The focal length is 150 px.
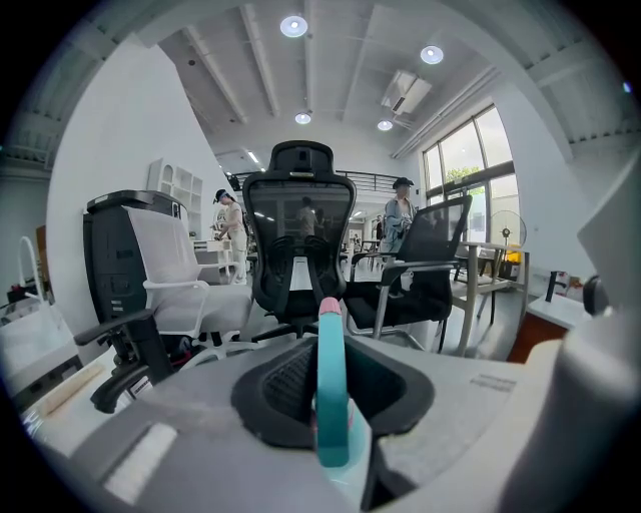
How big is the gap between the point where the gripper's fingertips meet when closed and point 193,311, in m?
0.603

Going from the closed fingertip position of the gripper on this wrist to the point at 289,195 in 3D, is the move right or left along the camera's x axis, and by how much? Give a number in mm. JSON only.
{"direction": "left", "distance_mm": 148}

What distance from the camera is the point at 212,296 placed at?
0.603m

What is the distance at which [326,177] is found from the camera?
598 mm

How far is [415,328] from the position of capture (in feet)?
3.693

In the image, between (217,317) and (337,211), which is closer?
(217,317)

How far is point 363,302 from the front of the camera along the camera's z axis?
66.9cm

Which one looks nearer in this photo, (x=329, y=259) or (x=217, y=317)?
(x=217, y=317)

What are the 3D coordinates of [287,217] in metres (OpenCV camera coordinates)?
(-0.155, -0.183, 0.656)

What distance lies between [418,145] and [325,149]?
18.834 ft

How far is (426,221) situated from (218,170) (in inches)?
167.23

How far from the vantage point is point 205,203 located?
7.978ft

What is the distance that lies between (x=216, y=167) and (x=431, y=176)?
20.974 feet

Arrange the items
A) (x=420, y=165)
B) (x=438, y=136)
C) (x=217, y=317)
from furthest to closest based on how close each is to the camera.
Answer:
(x=420, y=165)
(x=438, y=136)
(x=217, y=317)

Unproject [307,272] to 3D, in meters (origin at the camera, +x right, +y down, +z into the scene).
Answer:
(-0.065, 0.060, 0.674)

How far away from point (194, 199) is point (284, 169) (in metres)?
2.606

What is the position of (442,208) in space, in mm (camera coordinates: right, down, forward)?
(638, -266, 662)

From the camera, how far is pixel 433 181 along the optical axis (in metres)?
4.113

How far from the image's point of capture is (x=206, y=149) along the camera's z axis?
2.273 metres

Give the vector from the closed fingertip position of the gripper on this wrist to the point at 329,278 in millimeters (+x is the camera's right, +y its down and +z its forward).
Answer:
(25, 46, 657)

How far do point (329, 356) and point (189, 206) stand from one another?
299.5 cm

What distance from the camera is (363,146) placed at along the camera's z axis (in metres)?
4.633

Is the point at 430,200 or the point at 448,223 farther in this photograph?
the point at 430,200

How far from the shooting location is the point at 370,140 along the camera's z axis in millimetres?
4512

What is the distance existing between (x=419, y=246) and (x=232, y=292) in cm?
104.4

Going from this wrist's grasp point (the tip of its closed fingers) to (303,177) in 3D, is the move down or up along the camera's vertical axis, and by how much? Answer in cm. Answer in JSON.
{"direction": "up", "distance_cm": 38.0}

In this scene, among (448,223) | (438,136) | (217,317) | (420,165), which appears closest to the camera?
(217,317)
